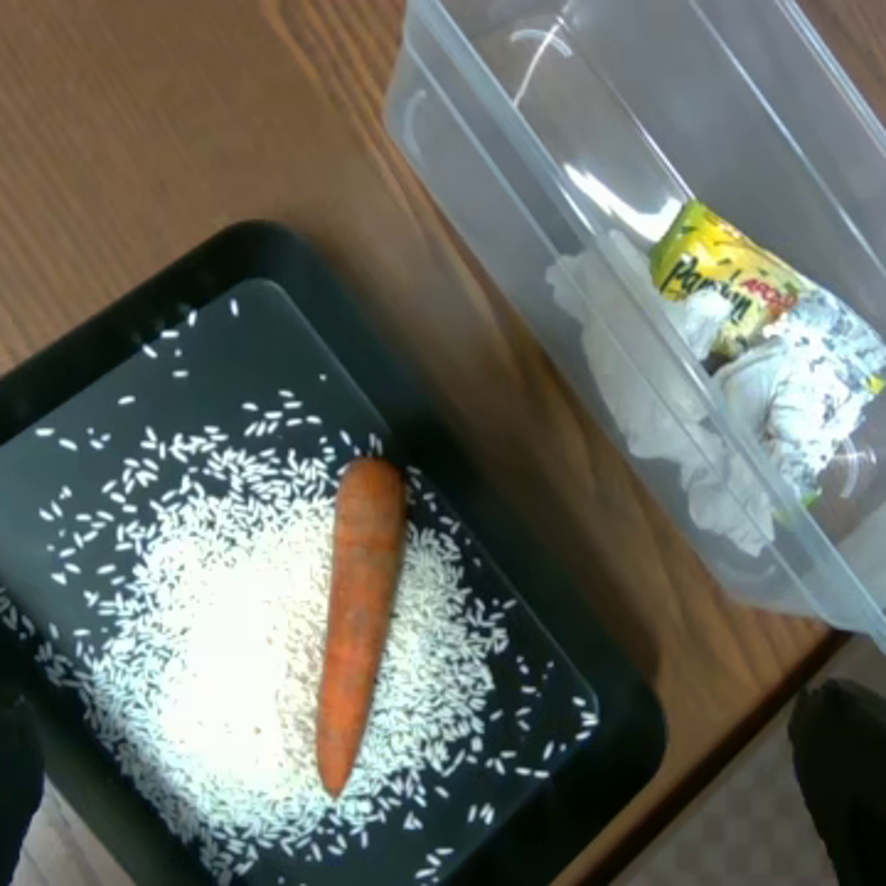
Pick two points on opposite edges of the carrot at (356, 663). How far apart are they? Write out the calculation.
True size: about 12.7 cm
Edges: (346, 782), (376, 459)
Size in pixels = sqrt((376 - 346)^2 + (782 - 459)^2) = 324 px
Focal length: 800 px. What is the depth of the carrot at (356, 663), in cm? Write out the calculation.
Depth = focal length * true size / size in pixels = 800 * 12.7 / 324 = 31.4 cm
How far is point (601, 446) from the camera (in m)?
0.369
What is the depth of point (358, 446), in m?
0.337
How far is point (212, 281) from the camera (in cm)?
32.2
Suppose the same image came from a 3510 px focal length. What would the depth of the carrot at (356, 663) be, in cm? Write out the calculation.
Depth = focal length * true size / size in pixels = 3510 * 12.7 / 324 = 137.6 cm
